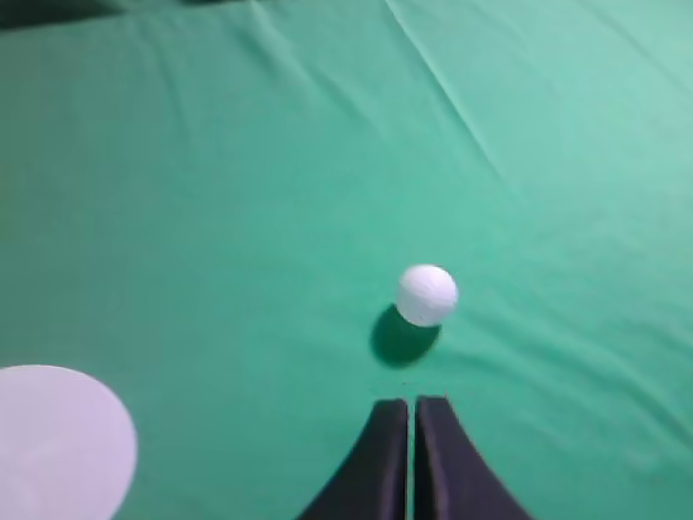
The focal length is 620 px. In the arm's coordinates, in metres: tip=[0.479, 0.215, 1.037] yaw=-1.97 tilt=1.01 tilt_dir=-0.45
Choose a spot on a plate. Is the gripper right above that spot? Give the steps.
Plate: pixel (51, 470)
Where the gripper would land: below the image
Offset right in the image ≈ -0.172 m
Offset up in the image ≈ 0.072 m
Image right, in the arm's axes = (cos(yaw), sin(yaw)) = (cos(-1.97), sin(-1.97)) = (-0.389, -0.921)
Image up, in the arm's axes = (-sin(yaw), cos(yaw)) = (0.921, -0.389)
Move = offset right * image right + offset up * image up = -0.172 * (-0.389, -0.921) + 0.072 * (0.921, -0.389) = (0.133, 0.130) m
New position = tip + move = (0.479, 0.215) + (0.133, 0.130) = (0.612, 0.345) m
Length of the move = sqrt(0.133^2 + 0.130^2) = 0.186 m
Lined up (within 0.02 m)? 0.186 >= 0.02, so no
